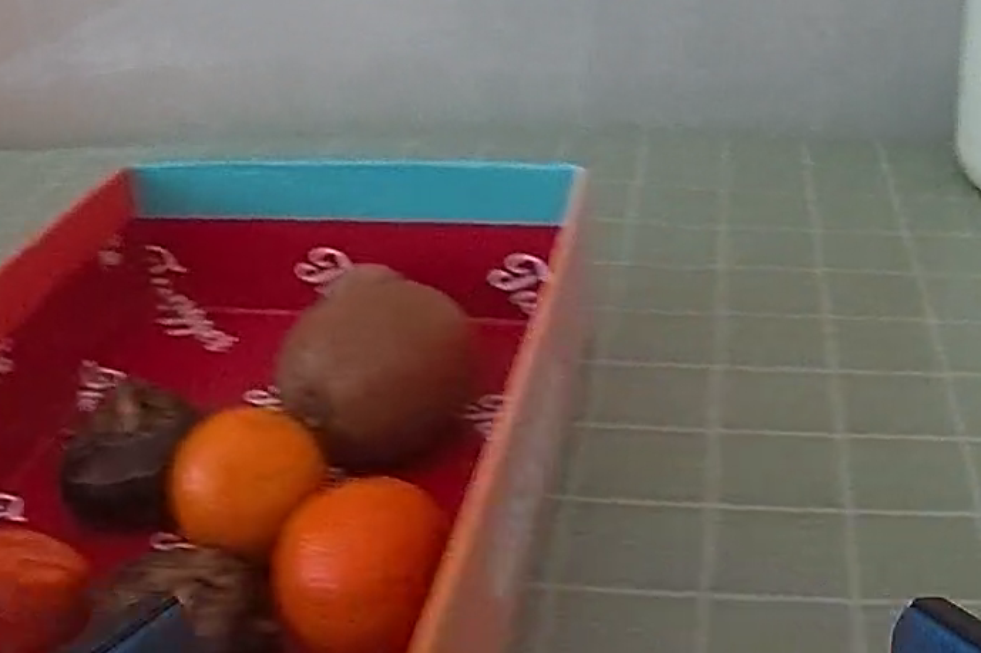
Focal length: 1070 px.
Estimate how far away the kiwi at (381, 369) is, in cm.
28.7
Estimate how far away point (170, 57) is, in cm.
54.6
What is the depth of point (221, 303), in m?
0.37
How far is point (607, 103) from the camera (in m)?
0.52
